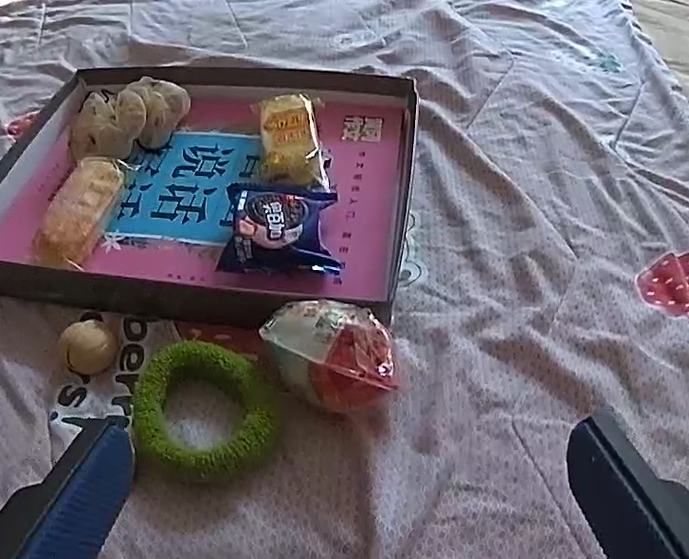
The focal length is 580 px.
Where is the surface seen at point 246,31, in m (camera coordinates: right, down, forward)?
(-0.100, -0.251, 0.550)

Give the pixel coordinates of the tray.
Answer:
(394, 207)

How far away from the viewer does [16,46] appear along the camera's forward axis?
1.869 ft

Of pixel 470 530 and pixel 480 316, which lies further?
pixel 480 316

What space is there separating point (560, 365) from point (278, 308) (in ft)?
0.508

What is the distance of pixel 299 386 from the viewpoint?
0.888 feet

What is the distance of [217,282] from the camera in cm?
34.6

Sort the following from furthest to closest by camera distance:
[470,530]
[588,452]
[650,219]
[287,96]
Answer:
[287,96] → [650,219] → [470,530] → [588,452]

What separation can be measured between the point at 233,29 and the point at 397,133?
0.243 m

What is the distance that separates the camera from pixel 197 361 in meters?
0.288

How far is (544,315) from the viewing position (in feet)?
1.046

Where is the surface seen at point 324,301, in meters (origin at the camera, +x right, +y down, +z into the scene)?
(-0.010, 0.011, 0.283)

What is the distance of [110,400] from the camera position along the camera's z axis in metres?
0.296

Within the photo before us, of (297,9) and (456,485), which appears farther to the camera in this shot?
(297,9)

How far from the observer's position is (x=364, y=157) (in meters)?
0.419

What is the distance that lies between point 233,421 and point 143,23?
490 millimetres

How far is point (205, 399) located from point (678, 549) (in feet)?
0.822

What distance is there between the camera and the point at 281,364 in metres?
0.272
